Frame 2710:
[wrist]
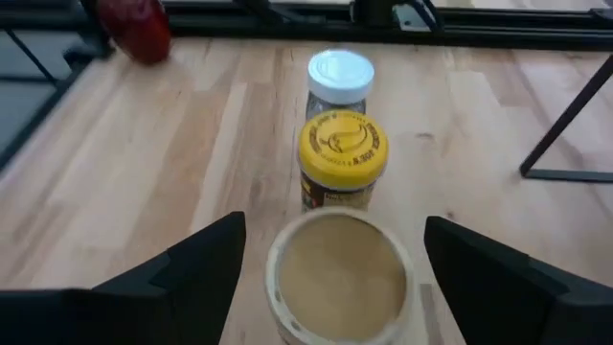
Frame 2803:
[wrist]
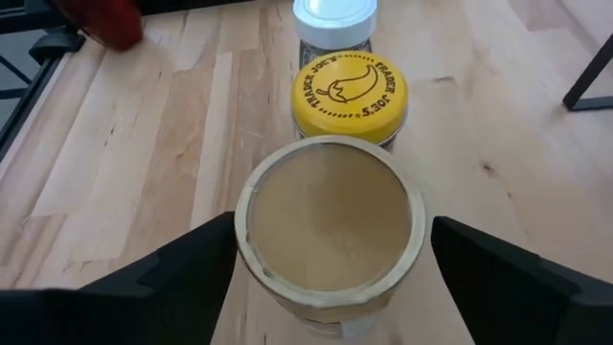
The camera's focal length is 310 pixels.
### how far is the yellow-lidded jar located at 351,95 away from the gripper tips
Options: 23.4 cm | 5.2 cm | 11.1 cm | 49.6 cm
5.2 cm

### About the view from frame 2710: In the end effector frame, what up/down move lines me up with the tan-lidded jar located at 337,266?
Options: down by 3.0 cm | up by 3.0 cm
down by 3.0 cm

